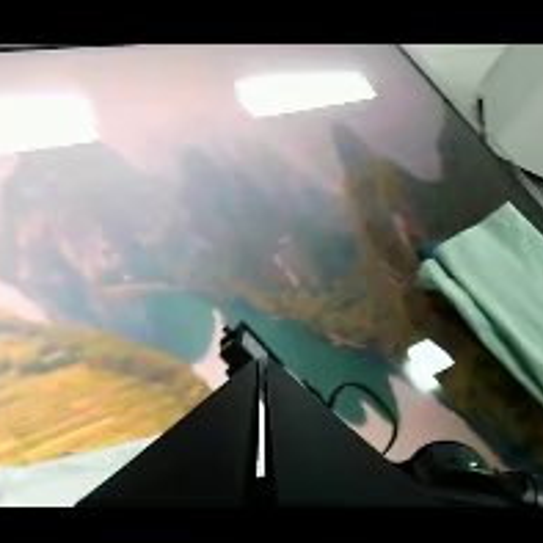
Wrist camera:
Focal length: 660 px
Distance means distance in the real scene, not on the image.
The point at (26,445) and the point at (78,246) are 0.236 metres apart.
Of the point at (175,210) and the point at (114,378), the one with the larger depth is the point at (175,210).
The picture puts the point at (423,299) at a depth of 0.896 metres.
